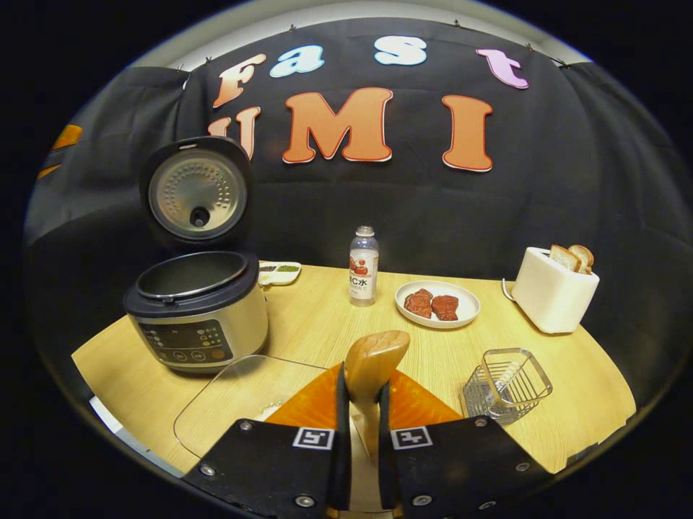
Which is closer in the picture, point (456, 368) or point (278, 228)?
point (456, 368)

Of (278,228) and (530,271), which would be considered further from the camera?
(278,228)

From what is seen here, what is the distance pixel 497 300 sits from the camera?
0.505m

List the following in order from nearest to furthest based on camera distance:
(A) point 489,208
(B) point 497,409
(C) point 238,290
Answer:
(B) point 497,409 < (C) point 238,290 < (A) point 489,208

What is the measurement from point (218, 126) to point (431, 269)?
106.4cm

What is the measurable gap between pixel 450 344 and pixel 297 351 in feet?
0.884

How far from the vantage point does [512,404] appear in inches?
5.36

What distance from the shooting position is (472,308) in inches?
18.00

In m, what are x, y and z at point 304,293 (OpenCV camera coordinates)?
(-0.109, 0.101, 0.592)

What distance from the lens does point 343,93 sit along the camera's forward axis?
22.57 inches

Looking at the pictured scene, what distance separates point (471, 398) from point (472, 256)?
587 mm

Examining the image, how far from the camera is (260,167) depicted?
2.408ft

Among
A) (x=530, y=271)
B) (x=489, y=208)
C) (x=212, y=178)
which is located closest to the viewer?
(x=212, y=178)

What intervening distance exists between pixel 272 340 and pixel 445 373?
304mm

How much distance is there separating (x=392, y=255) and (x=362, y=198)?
0.231 meters

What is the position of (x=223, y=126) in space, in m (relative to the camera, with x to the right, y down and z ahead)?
(-0.515, -0.619, 0.698)

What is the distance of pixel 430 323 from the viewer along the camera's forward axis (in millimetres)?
414

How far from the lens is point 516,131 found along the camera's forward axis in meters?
0.495

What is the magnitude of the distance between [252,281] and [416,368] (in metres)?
0.287

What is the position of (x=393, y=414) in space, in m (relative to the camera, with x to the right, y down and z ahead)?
(0.018, 0.074, 0.075)

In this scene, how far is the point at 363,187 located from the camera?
0.690m

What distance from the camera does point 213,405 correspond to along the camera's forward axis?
0.554 ft

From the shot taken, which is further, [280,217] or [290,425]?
[280,217]
